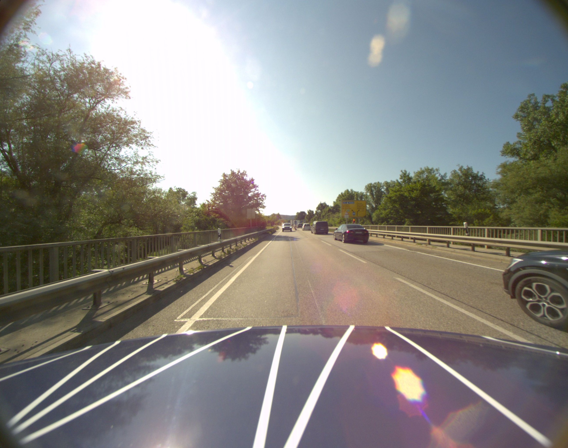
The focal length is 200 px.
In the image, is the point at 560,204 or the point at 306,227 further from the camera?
the point at 306,227

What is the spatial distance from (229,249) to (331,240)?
9.41 metres

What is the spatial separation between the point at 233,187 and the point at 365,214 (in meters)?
20.4

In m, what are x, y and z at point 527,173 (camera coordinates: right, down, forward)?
(29.00, -6.33, 23.90)

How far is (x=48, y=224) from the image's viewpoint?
7693 millimetres

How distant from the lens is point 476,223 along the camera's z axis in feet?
108

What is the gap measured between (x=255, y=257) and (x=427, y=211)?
2300cm

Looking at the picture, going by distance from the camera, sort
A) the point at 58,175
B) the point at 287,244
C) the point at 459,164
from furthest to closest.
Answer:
the point at 459,164, the point at 287,244, the point at 58,175

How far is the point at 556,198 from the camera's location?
954 inches

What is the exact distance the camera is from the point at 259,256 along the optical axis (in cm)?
1023

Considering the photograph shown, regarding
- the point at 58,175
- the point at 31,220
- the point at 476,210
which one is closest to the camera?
the point at 31,220

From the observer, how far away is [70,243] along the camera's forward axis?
9015 millimetres

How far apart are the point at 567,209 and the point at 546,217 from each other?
352 centimetres

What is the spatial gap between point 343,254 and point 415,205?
65.2 feet

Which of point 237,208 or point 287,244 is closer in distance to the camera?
point 287,244

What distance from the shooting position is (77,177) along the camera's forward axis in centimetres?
1020

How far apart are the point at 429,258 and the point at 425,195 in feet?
72.5

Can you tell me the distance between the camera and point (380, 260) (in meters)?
8.61

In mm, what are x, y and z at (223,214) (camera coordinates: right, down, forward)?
(-9040, -1675, 29147)

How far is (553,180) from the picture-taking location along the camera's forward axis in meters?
23.0

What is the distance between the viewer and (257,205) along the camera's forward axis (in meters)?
29.2

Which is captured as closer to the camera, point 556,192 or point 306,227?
point 556,192

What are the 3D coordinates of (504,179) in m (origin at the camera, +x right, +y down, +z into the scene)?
(29.96, -6.34, 27.29)
